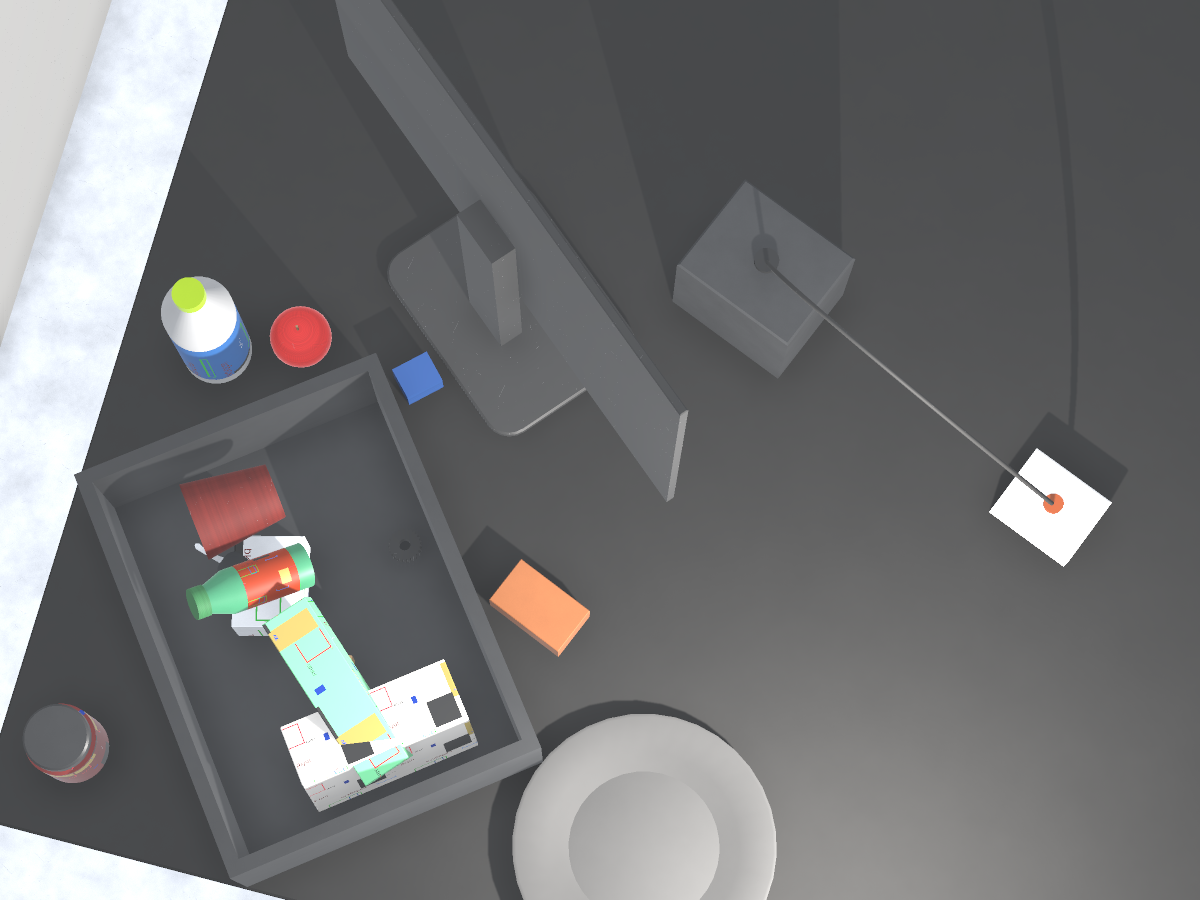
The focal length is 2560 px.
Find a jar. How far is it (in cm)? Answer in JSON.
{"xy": [65, 743], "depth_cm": 233.1}
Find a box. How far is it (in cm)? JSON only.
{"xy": [413, 722], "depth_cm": 233.2}
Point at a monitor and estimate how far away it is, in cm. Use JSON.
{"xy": [505, 269], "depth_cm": 228.7}
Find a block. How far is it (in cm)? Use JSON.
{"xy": [418, 378], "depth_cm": 248.0}
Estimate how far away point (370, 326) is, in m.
2.522
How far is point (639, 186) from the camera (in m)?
2.557
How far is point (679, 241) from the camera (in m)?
2.544
